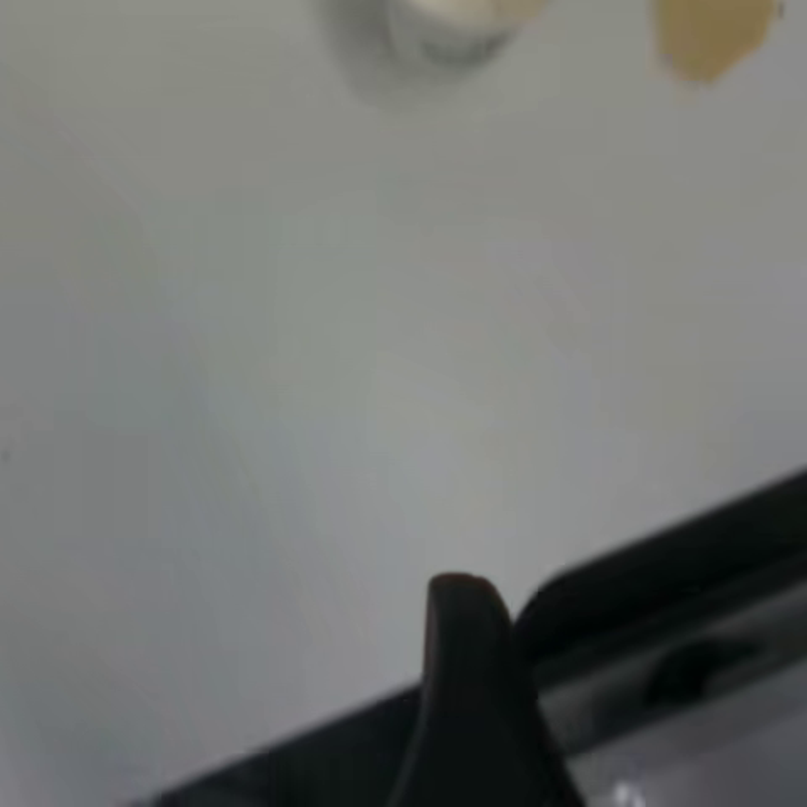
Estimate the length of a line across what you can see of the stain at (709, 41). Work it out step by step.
Actual size ~ 5.8 cm
Opposite edges: (658, 41), (764, 41)
Apparent size = 764 - 658 = 106 px
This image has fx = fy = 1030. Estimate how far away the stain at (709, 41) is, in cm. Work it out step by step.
Distance from the camera = focal length * actual size / apparent size = 1030 * 5.8 / 106 = 56.4 cm
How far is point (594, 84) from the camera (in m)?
0.568
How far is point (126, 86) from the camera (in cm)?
56.7
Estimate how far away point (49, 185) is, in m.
0.564
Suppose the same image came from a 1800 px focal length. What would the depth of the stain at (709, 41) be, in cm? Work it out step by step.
Distance from the camera = focal length * actual size / apparent size = 1800 * 5.8 / 106 = 98.5 cm
